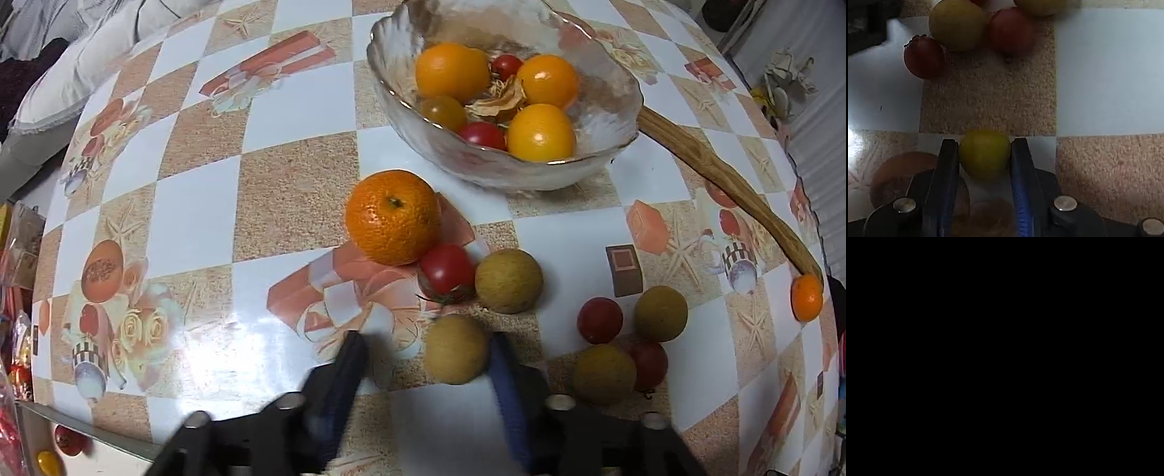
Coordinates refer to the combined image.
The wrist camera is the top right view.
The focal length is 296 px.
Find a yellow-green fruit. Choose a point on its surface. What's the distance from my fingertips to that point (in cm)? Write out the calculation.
Where the fingertips would meet: pixel (984, 155), depth ≈ 12.9 cm
Yellow-green fruit: pixel (985, 154), depth ≈ 11.6 cm
Ahead = object depth − fingertip depth = 11.6 − 12.9 = -1.3 cm
Right of the fingertips ≈ 0.0 cm
Down from the fingertips ≈ -0.4 cm
Distance = √(ahead² + right² + down²) = √((-1.3)² + 0.0² + (-0.4)²) = 1.4 cm
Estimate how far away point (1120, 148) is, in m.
0.119
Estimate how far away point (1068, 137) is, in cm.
12.6
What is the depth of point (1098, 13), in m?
0.139
